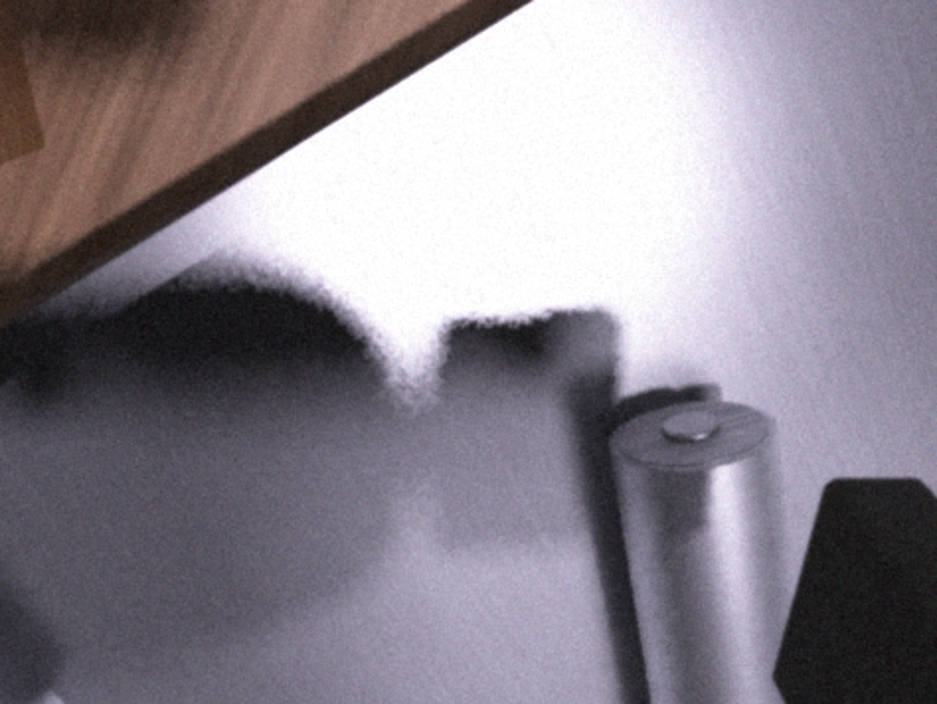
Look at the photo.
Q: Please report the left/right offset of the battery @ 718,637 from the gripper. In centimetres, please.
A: Right: 4.5 cm
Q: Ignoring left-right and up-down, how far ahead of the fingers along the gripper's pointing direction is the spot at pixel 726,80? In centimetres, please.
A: 5.6 cm
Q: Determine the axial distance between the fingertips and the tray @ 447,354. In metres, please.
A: 0.047 m
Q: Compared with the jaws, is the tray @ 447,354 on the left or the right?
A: Right
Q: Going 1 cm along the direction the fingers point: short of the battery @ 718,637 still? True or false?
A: True
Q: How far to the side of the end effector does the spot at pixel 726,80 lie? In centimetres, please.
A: Right: 4.6 cm
